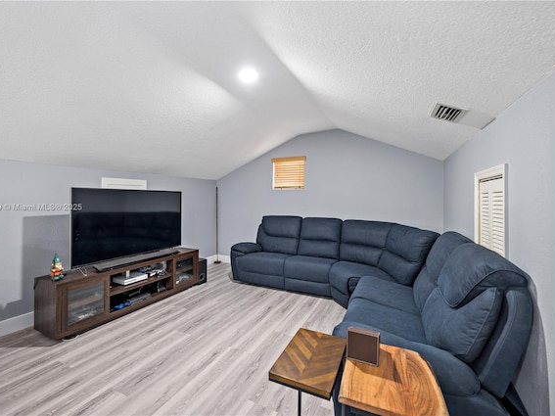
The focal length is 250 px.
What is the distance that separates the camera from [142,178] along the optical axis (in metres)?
3.83

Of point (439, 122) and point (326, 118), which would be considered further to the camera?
point (326, 118)

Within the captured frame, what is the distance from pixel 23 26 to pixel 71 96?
630 millimetres

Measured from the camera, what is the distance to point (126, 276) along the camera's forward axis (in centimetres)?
303

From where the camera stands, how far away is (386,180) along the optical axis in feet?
14.1

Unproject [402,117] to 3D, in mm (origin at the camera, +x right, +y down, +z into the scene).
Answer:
(1274, -918, 2628)

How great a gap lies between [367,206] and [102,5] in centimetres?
408

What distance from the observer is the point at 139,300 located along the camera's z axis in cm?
309

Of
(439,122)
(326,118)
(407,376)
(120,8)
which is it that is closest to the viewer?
(407,376)

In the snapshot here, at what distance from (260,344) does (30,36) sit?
9.41 feet

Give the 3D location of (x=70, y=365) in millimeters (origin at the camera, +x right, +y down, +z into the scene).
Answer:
(-1681, 1281, 2013)

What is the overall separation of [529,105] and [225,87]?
247cm

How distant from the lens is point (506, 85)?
1478 mm

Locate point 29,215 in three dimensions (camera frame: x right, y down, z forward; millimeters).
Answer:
(-2621, 83, 2606)

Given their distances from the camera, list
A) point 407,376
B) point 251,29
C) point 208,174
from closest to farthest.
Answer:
1. point 407,376
2. point 251,29
3. point 208,174

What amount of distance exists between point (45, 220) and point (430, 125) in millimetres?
4224

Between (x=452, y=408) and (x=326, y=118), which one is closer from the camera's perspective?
(x=452, y=408)

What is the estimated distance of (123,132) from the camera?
275 cm

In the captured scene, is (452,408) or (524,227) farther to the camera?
(524,227)

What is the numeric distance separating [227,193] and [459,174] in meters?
4.06

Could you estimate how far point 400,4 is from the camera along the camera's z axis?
3.72ft

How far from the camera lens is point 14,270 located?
2.50 metres

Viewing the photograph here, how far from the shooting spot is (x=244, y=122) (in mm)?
3634
